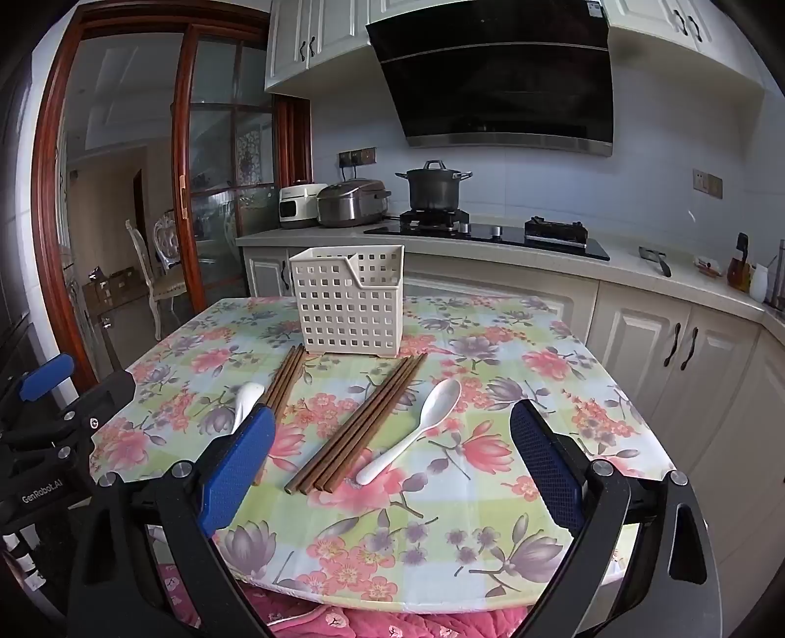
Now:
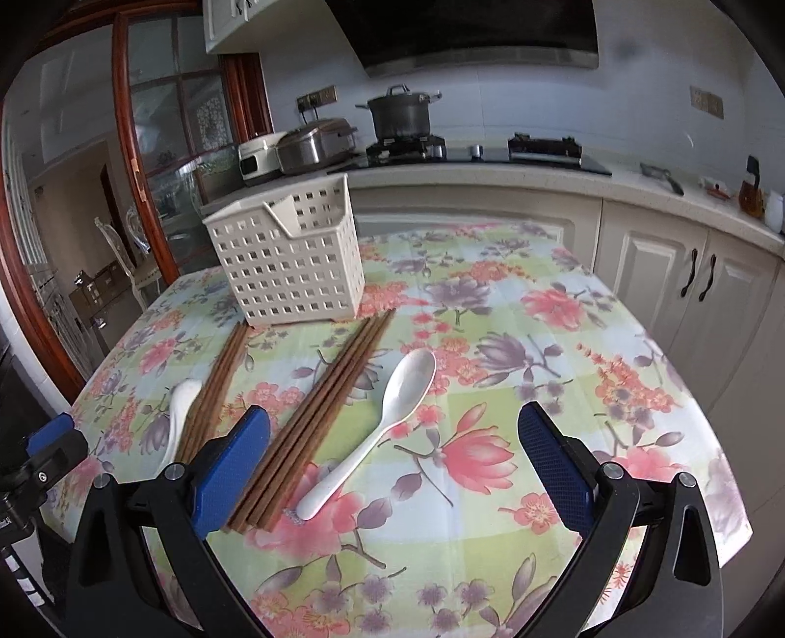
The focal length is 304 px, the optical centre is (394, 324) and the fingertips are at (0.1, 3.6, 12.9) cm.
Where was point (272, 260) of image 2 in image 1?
[341, 301]
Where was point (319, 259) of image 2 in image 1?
[378, 308]
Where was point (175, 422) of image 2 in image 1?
[242, 413]
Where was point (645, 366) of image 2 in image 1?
[613, 406]
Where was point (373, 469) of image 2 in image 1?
[414, 454]
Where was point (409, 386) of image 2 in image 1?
[440, 404]
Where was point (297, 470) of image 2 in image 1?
[357, 452]
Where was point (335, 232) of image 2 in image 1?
[396, 289]
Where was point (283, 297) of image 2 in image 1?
[342, 332]
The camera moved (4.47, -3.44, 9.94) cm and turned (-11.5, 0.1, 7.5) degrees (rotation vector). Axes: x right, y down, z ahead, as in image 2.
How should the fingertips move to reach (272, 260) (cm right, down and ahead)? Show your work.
Same point in image 1: (341, 301)
Lens distortion: too large to triangulate
Depth ≈ 29.1 cm
Right of the camera ≈ -12.6 cm
Down from the camera ≈ -6.6 cm
From the fingertips = (right, down, depth) - fingertips = (-12.6, -6.6, 29.1) - (0.1, 3.6, 12.9) = (-12.7, -10.2, 16.2) cm
Between the fingers? no
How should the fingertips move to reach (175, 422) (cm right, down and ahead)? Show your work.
Same point in image 1: (242, 413)
Lens distortion: too large to triangulate
Depth ≈ 22.4 cm
Right of the camera ≈ -21.0 cm
Down from the camera ≈ 9.4 cm
From the fingertips = (right, down, depth) - fingertips = (-21.0, 9.4, 22.4) - (0.1, 3.6, 12.9) = (-21.1, 5.8, 9.5) cm
Between the fingers? no
